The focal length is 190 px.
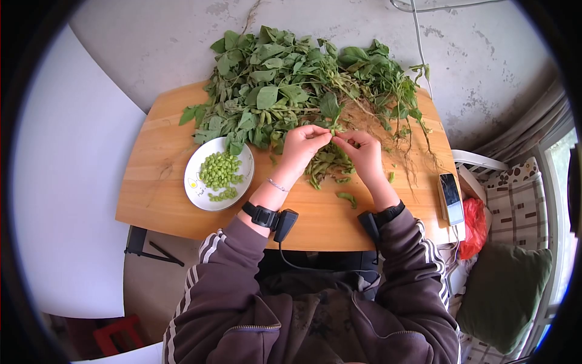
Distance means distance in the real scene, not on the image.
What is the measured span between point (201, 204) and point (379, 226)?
419 millimetres

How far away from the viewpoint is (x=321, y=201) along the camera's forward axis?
43.5 centimetres

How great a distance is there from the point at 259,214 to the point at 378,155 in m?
0.262

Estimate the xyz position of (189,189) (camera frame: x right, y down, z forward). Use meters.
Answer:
(-0.287, -0.004, 0.429)

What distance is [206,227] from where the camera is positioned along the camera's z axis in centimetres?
42.4

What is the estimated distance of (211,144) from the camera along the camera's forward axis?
18.72 inches

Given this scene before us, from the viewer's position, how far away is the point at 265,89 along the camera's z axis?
409mm

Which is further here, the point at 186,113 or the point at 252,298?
the point at 186,113

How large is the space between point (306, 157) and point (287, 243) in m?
0.196

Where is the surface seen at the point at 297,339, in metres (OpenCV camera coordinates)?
(-0.002, 0.199, 0.192)

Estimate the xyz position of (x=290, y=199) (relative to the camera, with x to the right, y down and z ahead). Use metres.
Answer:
(-0.020, 0.022, 0.448)

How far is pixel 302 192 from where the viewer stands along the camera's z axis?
1.463 feet

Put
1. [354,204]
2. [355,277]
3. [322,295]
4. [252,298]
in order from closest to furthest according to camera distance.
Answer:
[252,298]
[322,295]
[354,204]
[355,277]

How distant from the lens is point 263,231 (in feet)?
1.179

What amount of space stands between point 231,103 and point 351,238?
471 millimetres

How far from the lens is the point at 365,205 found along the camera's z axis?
0.424 metres

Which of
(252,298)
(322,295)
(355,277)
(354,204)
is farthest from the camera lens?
(355,277)

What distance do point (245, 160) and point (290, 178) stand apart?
158 millimetres

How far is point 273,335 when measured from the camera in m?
0.170

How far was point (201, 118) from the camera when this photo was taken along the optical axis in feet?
1.705

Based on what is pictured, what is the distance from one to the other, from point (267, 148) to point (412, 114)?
0.433 metres

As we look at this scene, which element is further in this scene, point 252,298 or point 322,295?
point 322,295
